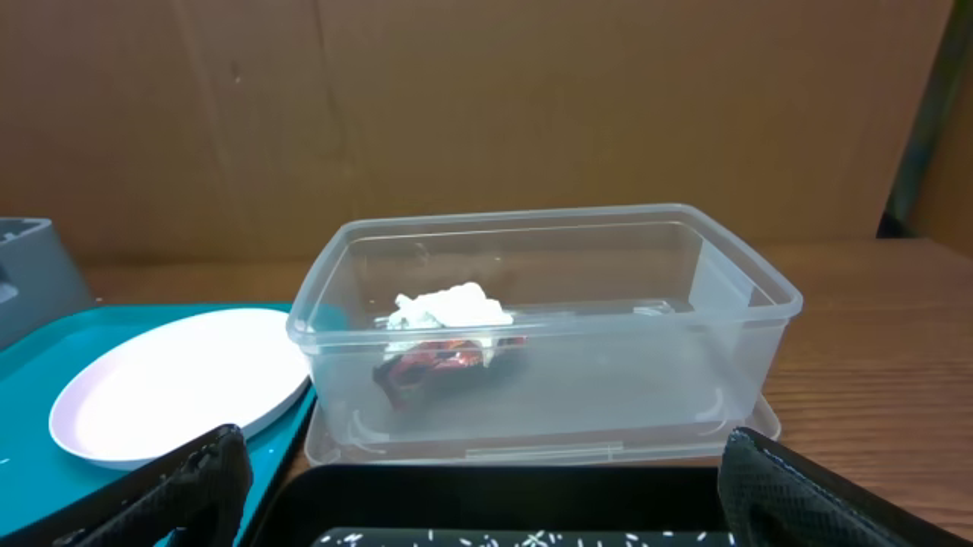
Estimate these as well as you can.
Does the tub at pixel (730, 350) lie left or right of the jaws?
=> The answer is right.
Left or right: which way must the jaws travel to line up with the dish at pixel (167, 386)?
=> I'm going with left.
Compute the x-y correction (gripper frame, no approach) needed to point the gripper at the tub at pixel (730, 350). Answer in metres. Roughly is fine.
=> The gripper should go 0.15 m right and 0.10 m down.
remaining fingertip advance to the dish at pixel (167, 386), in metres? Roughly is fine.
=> I'd say 0.25 m.
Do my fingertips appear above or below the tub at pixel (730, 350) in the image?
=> In the image, the fingertips are below the tub at pixel (730, 350).
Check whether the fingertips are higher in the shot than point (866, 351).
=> No.
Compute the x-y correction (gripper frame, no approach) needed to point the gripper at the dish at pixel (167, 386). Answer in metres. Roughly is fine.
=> Shift 0.26 m left and 0.18 m down.
